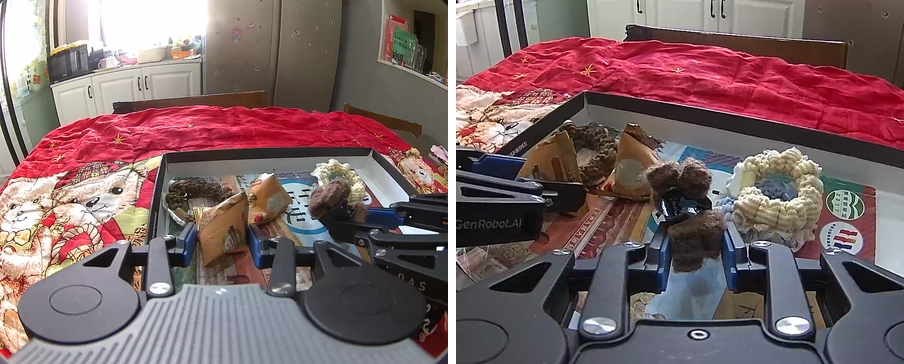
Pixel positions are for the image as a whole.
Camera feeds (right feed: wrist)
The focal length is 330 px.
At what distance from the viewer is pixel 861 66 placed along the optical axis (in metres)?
1.067

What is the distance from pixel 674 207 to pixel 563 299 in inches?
2.86

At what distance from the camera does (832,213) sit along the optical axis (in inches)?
8.22

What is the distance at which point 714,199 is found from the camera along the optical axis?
0.751 feet

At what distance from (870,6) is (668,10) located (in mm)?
1095

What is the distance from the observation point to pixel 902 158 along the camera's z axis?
8.23 inches

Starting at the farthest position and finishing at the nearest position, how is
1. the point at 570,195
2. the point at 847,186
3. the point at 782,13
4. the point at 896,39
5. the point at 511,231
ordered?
the point at 782,13
the point at 896,39
the point at 847,186
the point at 570,195
the point at 511,231

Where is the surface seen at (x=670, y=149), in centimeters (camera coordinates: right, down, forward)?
(-0.8, -2.7, 27.6)

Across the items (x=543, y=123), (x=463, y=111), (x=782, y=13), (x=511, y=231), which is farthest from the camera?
(x=782, y=13)

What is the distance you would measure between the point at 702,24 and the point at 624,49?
1287mm

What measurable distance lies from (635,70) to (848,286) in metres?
0.415

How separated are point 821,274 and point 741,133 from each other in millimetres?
185

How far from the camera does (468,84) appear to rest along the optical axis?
440 millimetres

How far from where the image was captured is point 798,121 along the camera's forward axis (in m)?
0.313

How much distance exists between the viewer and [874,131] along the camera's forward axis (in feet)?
0.984

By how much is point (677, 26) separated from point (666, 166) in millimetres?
1754

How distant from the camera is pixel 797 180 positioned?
19.2cm

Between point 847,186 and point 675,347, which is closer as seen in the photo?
point 675,347

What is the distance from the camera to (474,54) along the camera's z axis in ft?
7.684

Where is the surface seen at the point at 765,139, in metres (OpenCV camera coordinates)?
(0.066, -0.033, 0.250)

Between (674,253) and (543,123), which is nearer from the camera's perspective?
(674,253)

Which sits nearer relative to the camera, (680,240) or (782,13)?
(680,240)

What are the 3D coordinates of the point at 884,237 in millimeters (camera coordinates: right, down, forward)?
(135, 41, 187)
